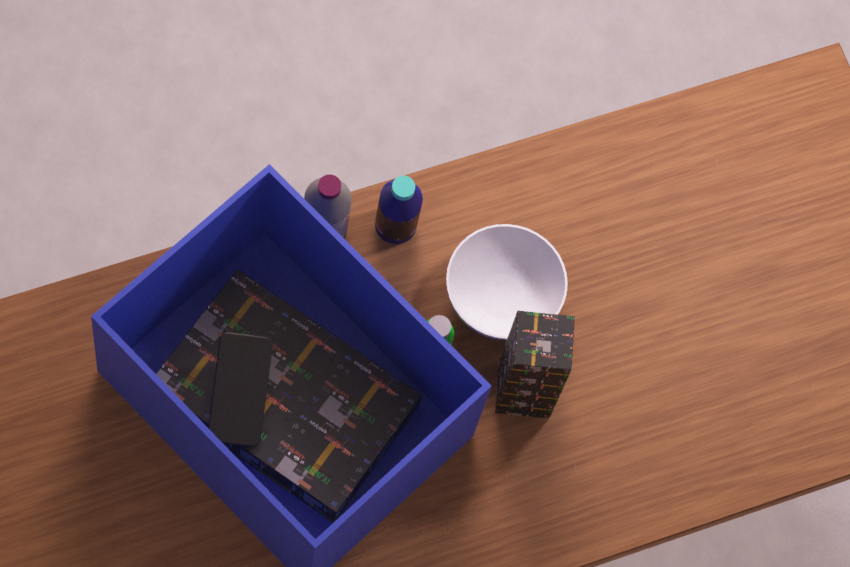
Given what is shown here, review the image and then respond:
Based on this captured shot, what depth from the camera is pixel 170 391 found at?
310.7 cm

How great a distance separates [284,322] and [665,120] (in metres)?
0.621

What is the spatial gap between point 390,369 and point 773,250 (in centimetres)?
55.6

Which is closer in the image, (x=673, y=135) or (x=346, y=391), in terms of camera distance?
(x=346, y=391)

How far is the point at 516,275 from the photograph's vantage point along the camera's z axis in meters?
3.427

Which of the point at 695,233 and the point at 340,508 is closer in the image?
the point at 340,508

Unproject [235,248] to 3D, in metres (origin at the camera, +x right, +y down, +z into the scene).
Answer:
(-0.250, -0.046, 3.367)

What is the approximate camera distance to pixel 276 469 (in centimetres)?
325.1

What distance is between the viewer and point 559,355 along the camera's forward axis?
3175 mm

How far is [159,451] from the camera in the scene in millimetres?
3307

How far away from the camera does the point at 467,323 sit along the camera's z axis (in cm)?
333.5

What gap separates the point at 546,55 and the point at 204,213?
676mm

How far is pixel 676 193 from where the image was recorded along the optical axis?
11.458ft

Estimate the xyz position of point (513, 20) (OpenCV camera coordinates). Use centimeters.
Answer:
(15.8, -46.6, 452.6)

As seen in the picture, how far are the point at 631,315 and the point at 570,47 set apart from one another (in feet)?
3.888

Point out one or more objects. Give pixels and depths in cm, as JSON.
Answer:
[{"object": "bottle", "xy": [398, 210], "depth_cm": 333.3}, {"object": "bowl", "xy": [505, 278], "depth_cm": 342.5}]

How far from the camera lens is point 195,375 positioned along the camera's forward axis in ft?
10.776

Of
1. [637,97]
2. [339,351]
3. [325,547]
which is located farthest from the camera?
[637,97]
